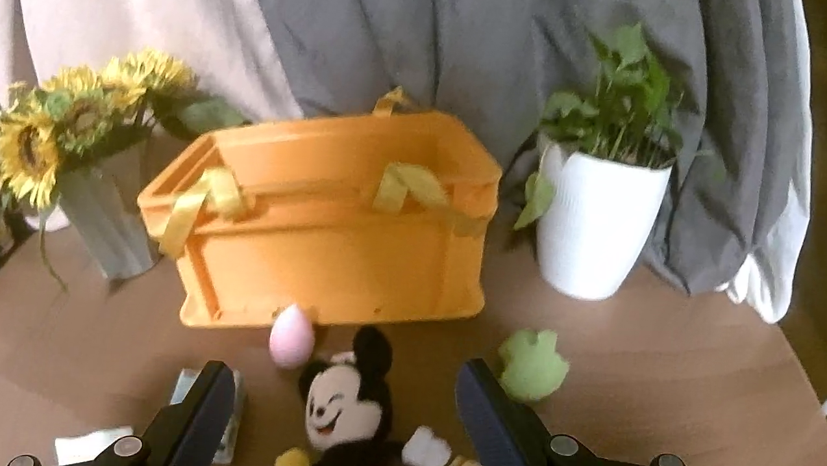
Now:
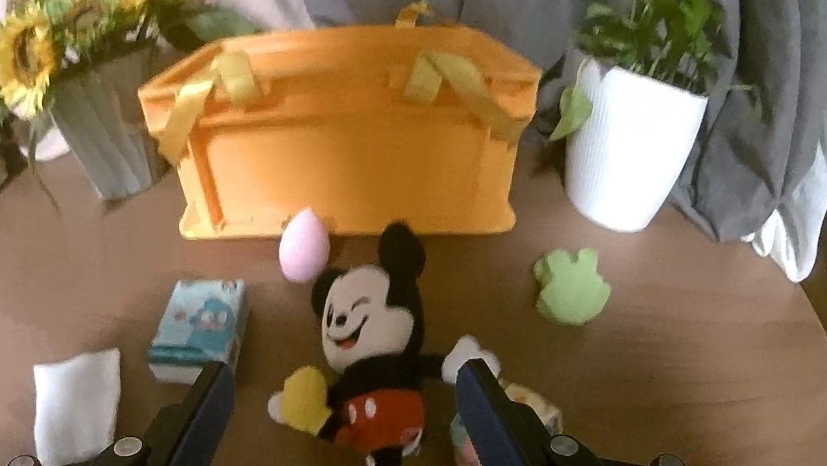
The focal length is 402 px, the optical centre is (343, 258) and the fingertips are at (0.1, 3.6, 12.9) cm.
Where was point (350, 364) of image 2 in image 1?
[328, 447]
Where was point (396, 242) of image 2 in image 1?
[366, 348]
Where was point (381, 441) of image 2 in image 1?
out of view
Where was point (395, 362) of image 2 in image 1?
[365, 447]
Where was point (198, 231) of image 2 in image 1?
[197, 319]
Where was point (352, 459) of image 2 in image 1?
out of view
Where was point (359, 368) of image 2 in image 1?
[336, 451]
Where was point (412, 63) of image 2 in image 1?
[380, 178]
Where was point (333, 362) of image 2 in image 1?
[315, 445]
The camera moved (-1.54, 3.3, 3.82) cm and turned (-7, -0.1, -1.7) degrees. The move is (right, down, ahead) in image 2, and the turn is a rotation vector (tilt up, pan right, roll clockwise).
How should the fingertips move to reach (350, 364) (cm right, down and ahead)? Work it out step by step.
Match in image 1: (328, 447)
Lens distortion: too large to triangulate
Estimated depth: about 20.5 cm
Right of the camera = (x - centre x) * depth / focal length = (350 - 343) * 20.5 / 402 = 0.4 cm
Down from the camera = (y - centre y) * depth / focal length = (364 - 258) * 20.5 / 402 = 5.4 cm
From the fingertips = (right, down, depth) - fingertips = (0.4, 5.4, 20.5) - (0.1, 3.6, 12.9) = (0.3, 1.8, 7.6) cm
Would the fingertips close on that exact spot? no
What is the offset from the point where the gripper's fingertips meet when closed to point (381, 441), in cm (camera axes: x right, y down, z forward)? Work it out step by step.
Match in image 1: out of view, so can't triangulate
Estimated depth: about 16.9 cm
Right of the camera: about 1.7 cm
Down from the camera: about 8.3 cm
From the fingertips = (right, down, depth) - fingertips = (1.7, 8.3, 16.9) - (0.1, 3.6, 12.9) = (1.6, 4.7, 4.0) cm
Would the fingertips close on that exact spot? no
